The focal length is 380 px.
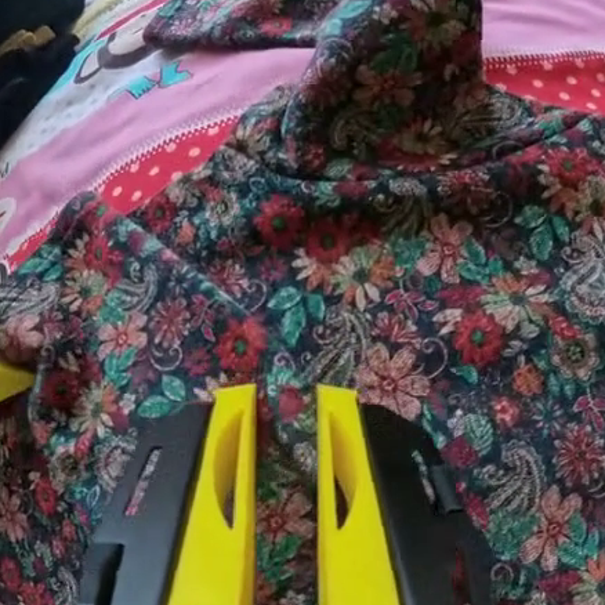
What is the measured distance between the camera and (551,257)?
0.177 metres

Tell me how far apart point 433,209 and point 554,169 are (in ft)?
0.243

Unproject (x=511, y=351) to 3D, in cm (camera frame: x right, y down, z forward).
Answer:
(9.7, 1.8, 16.4)

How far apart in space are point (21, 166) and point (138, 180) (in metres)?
0.206

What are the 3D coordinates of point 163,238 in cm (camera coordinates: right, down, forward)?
(-8.4, -4.2, 22.9)

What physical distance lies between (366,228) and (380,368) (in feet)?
0.244

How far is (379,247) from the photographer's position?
0.660 ft

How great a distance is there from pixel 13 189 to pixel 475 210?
0.421m

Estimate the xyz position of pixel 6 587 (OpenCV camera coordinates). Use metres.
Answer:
(-0.225, 0.198, 0.177)

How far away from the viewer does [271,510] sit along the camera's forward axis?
15.8 cm

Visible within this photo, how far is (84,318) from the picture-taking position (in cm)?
21.6

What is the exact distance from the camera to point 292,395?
0.175 metres

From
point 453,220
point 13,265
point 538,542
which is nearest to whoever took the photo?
point 538,542

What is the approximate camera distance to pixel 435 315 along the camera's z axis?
17.8 centimetres

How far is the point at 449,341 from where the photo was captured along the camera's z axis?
173mm

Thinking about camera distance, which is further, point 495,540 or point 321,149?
point 321,149

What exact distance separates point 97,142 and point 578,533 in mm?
436

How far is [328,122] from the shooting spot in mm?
204

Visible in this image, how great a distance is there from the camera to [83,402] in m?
0.201

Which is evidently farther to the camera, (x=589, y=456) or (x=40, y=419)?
(x=40, y=419)

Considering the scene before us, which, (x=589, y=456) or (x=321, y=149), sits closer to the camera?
(x=589, y=456)

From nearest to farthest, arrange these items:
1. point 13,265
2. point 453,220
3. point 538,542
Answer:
point 538,542 < point 453,220 < point 13,265

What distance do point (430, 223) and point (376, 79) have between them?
8.3cm
